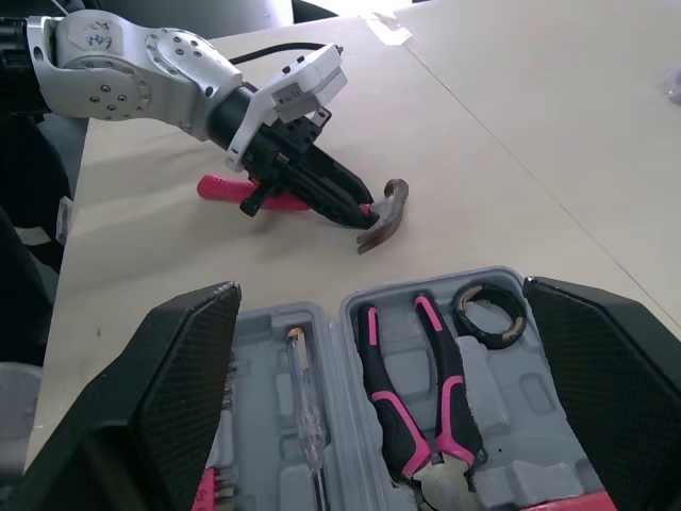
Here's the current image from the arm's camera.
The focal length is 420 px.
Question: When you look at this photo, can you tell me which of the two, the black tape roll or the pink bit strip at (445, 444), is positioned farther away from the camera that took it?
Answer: black tape roll

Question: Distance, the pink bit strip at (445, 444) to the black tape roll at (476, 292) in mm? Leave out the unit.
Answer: 104

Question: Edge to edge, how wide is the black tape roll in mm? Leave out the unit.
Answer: 45

